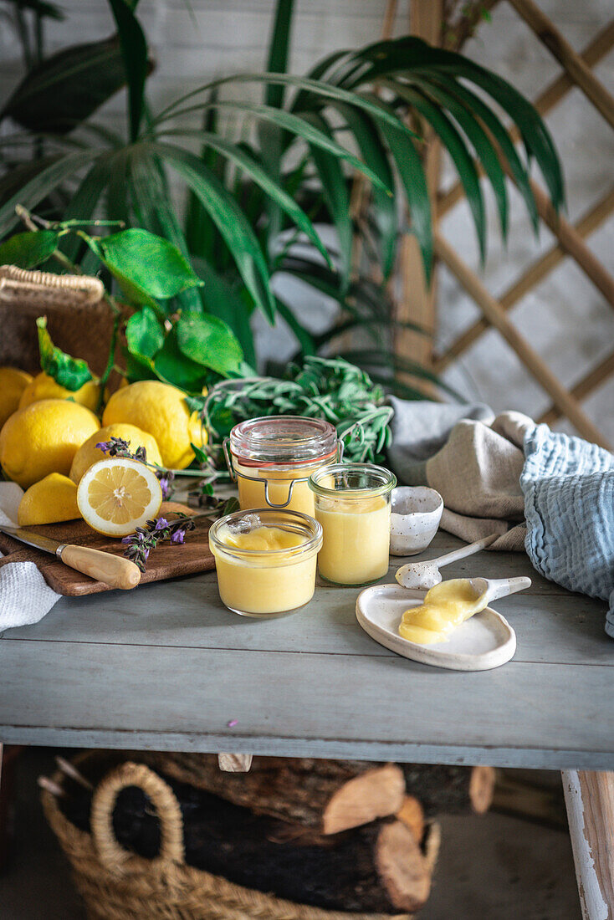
The glass jar with metal clasp @ (278, 459): how wide?
A) 0.089 m
B) 0.169 m
A
Tell me which of the glass jar with metal clasp @ (278, 459) and the white ceramic dish @ (450, 654) sits nearer to the lens.
A) the glass jar with metal clasp
B) the white ceramic dish
B
What is the longest measurement of the jar lid @ (283, 439)?
A) 0.061 m
B) 0.041 m
C) 0.090 m
D) 0.134 m
C
Would a 0.03 m slot accommodate the small glass jar @ (354, 521) widthwise?
A) Yes
B) No
B
From this vantage point, how far off is the small glass jar @ (354, 521)?
A) 0.459 m
B) 0.767 m
C) 1.281 m
D) 0.275 m
B
longest dimension the white ceramic dish @ (450, 654)
A) 0.119 m
B) 0.064 m
A
